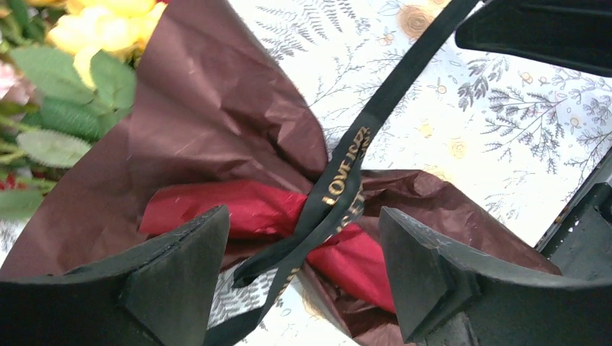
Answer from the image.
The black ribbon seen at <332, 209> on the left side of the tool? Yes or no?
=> No
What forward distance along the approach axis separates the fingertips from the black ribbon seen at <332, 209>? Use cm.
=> 3.0
